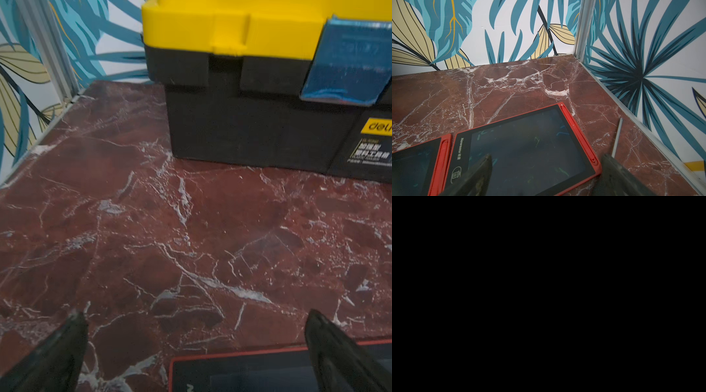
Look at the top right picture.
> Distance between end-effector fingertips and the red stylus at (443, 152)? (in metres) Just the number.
0.199
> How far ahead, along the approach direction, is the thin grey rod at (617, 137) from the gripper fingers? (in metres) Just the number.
0.086
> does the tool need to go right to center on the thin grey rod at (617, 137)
yes
